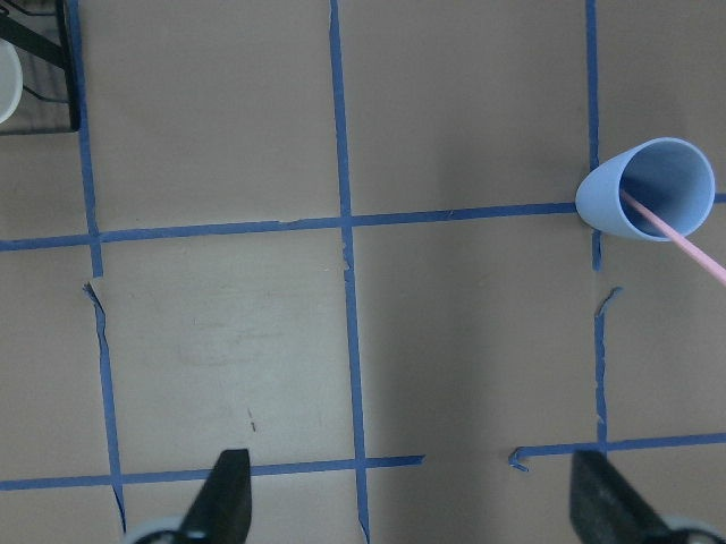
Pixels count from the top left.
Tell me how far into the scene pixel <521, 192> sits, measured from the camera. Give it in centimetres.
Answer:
Close to 50.4 centimetres.
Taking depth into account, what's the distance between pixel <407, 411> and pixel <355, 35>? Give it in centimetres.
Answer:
approx 36.3 centimetres
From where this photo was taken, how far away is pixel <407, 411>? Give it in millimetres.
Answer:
Approximately 518 millimetres.
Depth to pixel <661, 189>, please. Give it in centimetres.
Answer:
45.8 centimetres.
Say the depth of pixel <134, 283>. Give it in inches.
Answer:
Estimated at 19.9 inches.
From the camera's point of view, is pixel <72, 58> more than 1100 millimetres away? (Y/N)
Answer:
N
